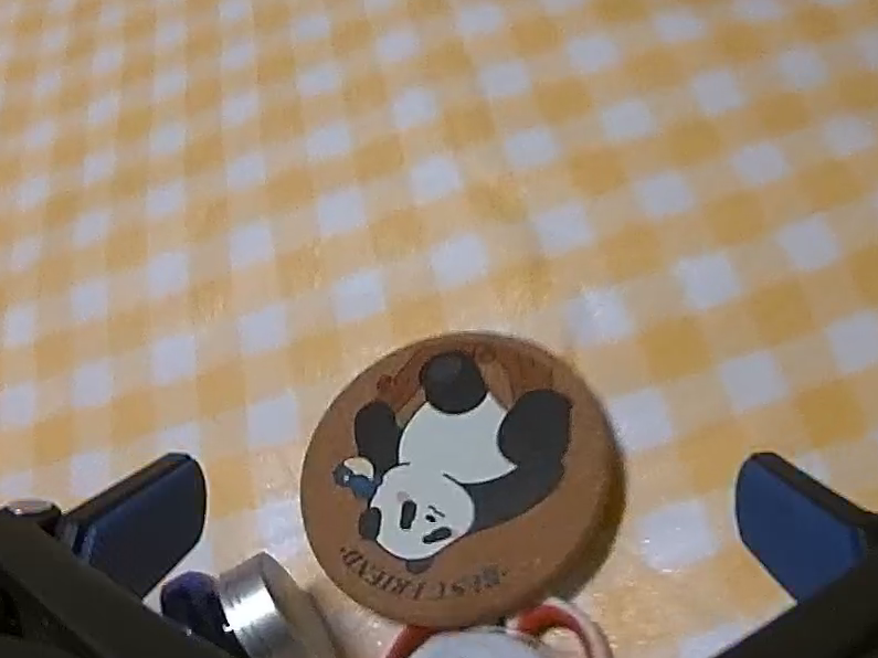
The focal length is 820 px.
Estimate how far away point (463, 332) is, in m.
0.27
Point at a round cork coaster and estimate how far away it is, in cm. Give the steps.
Pixel: (456, 479)
Opposite edges: (356, 600), (558, 359)
Size in pixels = √((558 − 356)² + (600 − 359)²) = 314 px
Actual size ≈ 9.6 cm
Distance from the camera = focal length × actual size ÷ size in pixels = 820 × 9.6 ÷ 314 = 25.1 cm
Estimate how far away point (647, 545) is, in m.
0.23
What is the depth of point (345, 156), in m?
0.34
